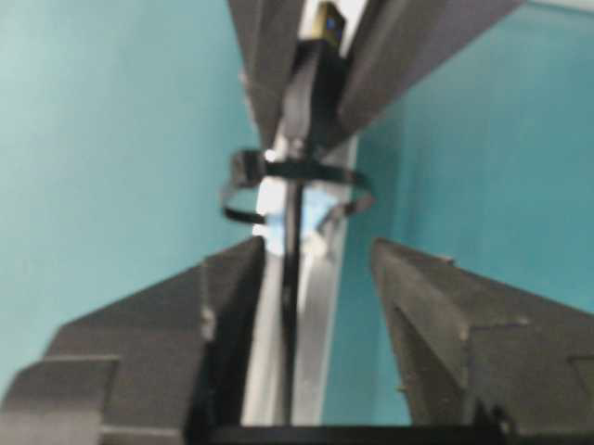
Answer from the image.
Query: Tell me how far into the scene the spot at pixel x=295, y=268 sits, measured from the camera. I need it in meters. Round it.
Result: 0.14 meters
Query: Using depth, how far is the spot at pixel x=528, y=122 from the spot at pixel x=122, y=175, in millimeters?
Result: 160 millimeters
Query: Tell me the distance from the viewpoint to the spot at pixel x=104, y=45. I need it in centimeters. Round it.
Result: 24 centimeters
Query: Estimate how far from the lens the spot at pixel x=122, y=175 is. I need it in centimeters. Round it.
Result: 23 centimeters
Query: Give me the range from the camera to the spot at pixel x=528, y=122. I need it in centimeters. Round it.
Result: 24 centimeters
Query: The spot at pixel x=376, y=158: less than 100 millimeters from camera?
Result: No
